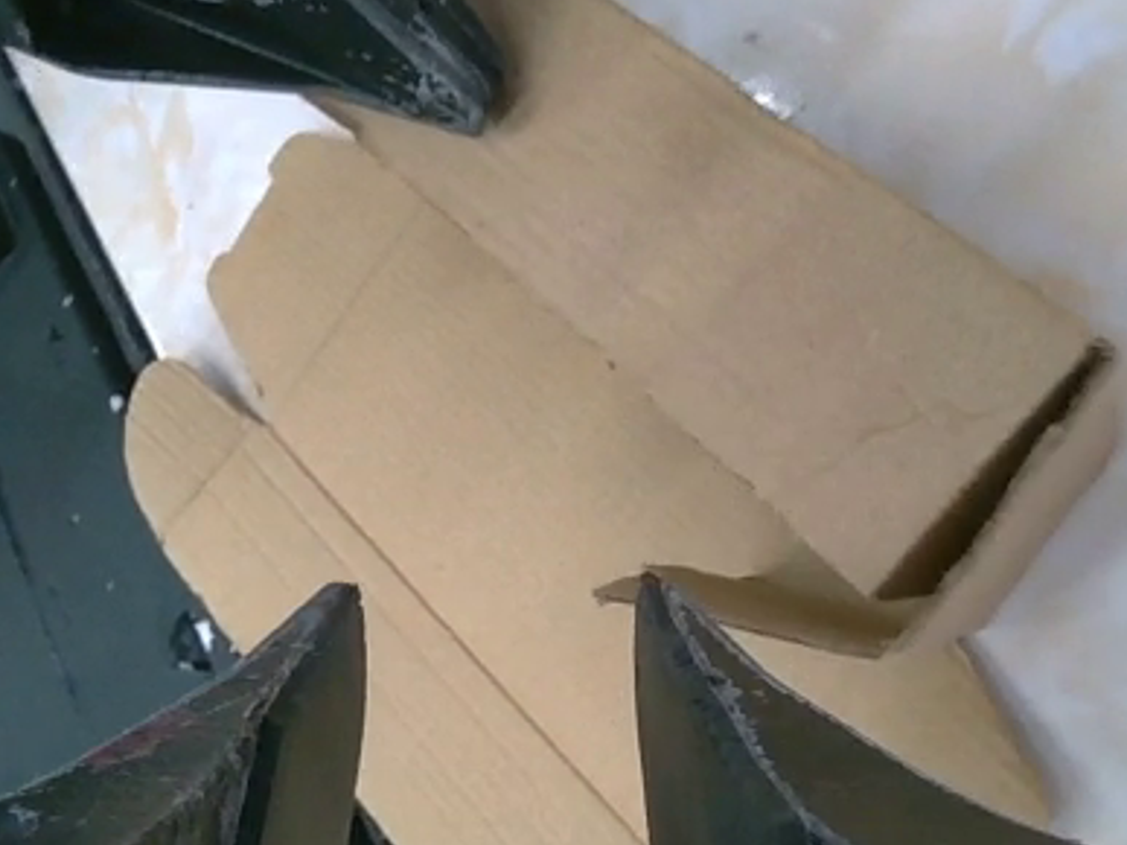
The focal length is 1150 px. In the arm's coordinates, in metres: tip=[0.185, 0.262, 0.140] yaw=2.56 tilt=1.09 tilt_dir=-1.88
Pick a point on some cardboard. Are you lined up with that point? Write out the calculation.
Cardboard: at (578, 324)
Spot straight below the gripper: (764, 617)
Error right in the image: about -0.009 m
Error up in the image: about 0.049 m
Image right, in the arm's axes = (cos(yaw), sin(yaw)) = (cos(2.56), sin(2.56)) = (-0.836, 0.549)
Image up, in the arm's axes = (-sin(yaw), cos(yaw)) = (-0.549, -0.836)
Move = error right * image right + error up * image up = -0.009 * (-0.836, 0.549) + 0.049 * (-0.549, -0.836) = (-0.019, -0.046) m
Goal = tip + move = (0.185, 0.262) + (-0.019, -0.046) = (0.166, 0.216) m
Distance to move = sqrt((-0.019)^2 + (-0.046)^2) = 0.050 m
Lined up (within 0.02 m)? 0.050 >= 0.02, so no
